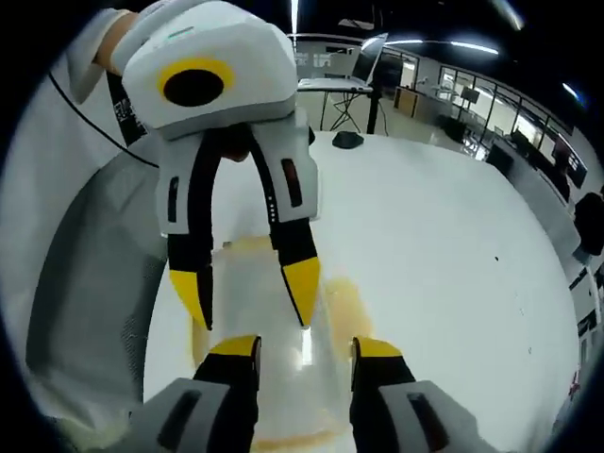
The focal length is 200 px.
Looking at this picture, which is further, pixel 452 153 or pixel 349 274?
pixel 452 153

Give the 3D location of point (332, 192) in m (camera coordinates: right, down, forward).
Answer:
(0.054, -0.088, 0.349)

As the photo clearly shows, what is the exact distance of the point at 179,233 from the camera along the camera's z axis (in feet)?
0.333

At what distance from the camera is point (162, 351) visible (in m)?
0.169

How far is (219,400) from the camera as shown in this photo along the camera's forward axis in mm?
45

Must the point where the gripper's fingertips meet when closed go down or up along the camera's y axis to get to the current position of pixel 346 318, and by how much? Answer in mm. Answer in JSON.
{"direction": "down", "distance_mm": 31}

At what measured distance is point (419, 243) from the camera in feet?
0.905

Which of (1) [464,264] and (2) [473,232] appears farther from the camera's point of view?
(2) [473,232]

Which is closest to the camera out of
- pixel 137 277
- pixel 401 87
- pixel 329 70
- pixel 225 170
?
pixel 137 277

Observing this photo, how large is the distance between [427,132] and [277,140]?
4.470 metres

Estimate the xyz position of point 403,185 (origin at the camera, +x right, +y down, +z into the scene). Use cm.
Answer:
(21.5, -11.8, 37.4)

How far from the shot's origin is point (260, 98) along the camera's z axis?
0.230 feet

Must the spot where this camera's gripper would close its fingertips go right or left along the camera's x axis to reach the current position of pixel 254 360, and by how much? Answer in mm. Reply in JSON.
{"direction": "left", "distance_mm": 34}

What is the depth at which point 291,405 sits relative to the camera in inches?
5.51

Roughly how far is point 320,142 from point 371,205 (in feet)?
0.913

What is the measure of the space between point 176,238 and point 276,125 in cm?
8.7

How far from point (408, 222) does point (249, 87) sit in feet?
1.042

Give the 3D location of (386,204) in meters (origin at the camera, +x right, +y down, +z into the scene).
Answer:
(0.151, -0.065, 0.333)

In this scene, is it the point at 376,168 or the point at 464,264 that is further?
the point at 376,168

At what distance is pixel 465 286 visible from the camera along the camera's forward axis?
22.4cm

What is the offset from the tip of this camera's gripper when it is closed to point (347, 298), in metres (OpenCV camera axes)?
(0.042, 0.013, 0.095)

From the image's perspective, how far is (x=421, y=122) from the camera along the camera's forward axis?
352.2 centimetres

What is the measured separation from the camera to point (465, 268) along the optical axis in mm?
244

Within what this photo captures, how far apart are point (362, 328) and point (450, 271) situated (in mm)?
175

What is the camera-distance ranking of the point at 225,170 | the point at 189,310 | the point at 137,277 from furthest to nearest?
the point at 225,170, the point at 137,277, the point at 189,310

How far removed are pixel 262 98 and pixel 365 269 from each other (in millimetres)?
228

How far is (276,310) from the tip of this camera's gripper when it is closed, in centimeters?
9.6
